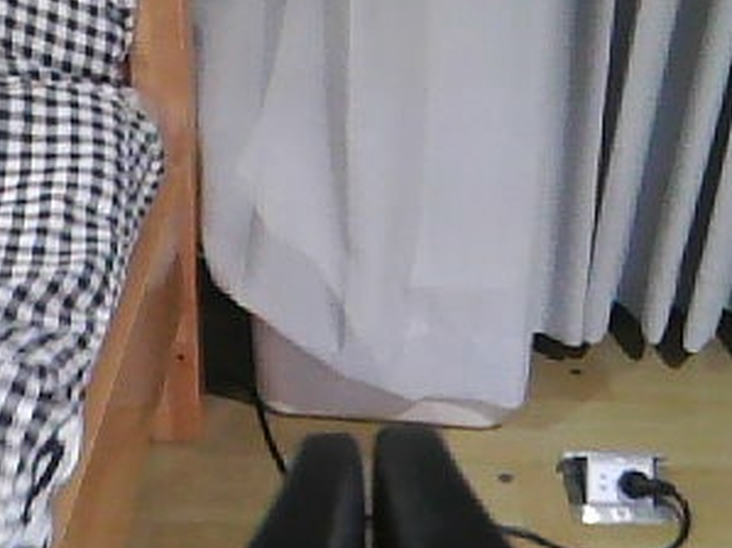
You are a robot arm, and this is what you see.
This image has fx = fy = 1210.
Depth of the spot at (187, 461) from the viewer, in cm? Roughly is fine. Tell me briefly. Looking through the camera, the spot at (187, 461) is about 151 cm away.
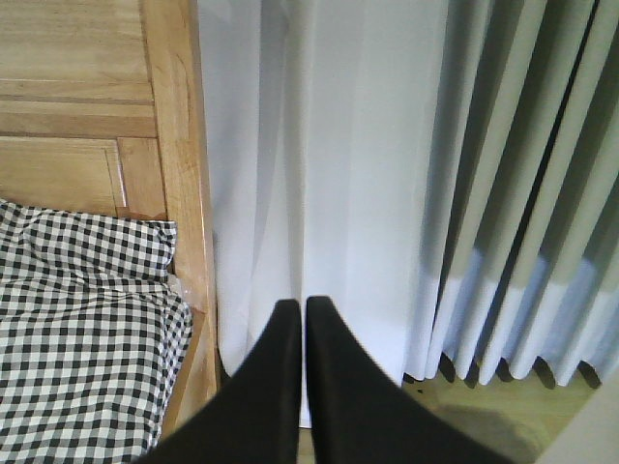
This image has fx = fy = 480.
Depth of the spot at (155, 226) from the viewer, in cm? Roughly is fine. Tell me briefly. Looking through the camera, the spot at (155, 226) is about 81 cm away.
